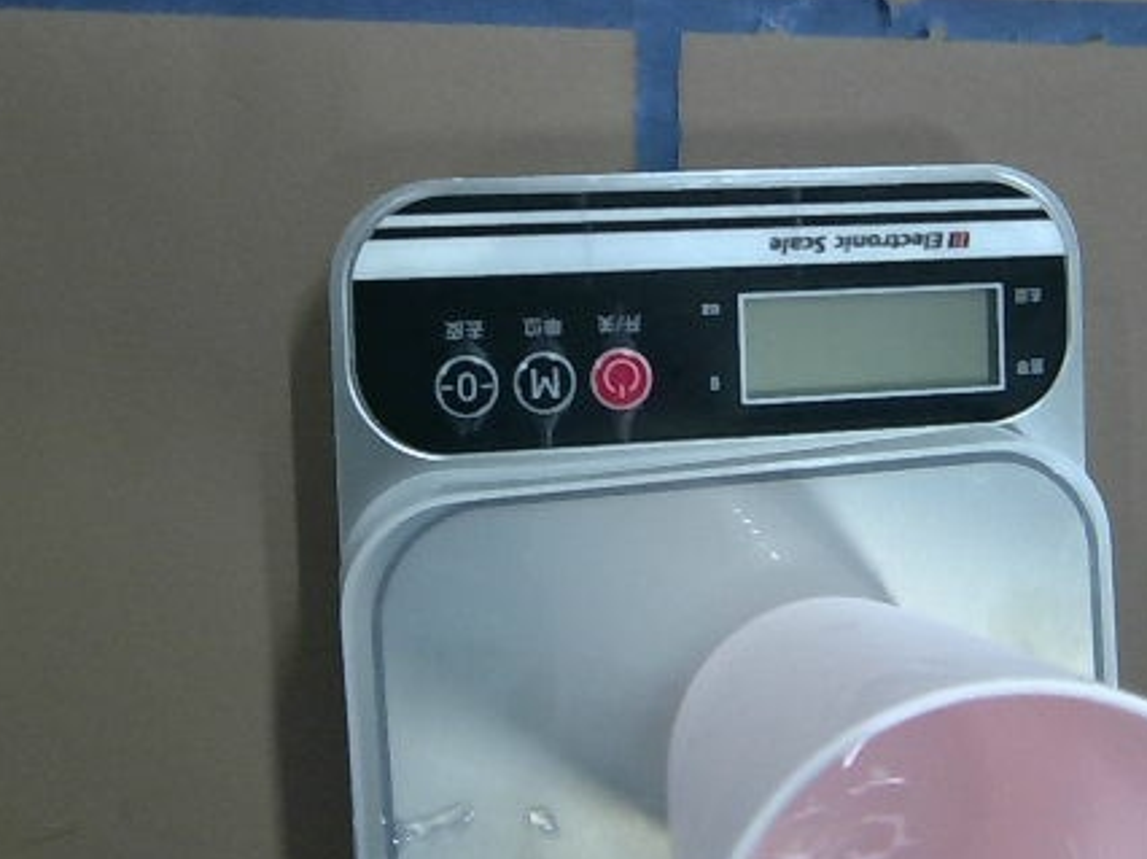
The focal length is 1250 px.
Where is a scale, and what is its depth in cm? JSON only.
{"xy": [652, 407], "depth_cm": 24.0}
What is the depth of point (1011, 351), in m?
0.25
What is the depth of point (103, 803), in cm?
24.2
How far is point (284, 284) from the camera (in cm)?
24.6
